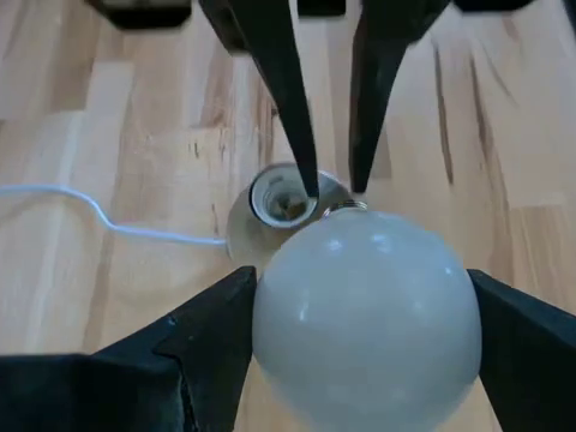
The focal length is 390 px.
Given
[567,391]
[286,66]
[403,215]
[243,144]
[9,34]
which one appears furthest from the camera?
[9,34]

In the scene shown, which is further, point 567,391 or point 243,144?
point 243,144

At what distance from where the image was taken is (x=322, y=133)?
31.6 centimetres

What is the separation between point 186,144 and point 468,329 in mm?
281

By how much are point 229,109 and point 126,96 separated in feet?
0.30

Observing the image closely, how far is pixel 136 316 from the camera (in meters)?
0.27

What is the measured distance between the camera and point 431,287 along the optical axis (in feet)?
0.27

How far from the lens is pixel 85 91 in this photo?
0.35 m

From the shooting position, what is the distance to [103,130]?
334 mm

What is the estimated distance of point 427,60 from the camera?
13.03 inches

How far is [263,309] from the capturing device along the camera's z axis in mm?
91

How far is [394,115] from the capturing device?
1.035 feet

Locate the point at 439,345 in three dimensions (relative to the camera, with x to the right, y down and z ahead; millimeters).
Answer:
(32, 27, 79)

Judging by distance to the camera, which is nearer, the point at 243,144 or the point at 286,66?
the point at 286,66

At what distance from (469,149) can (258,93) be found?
0.18 m

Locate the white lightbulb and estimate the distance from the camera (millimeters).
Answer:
(364,299), 81 millimeters

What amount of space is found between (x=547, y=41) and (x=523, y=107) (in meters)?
0.08

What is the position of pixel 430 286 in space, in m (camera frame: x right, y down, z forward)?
(0.031, 0.015, 0.082)
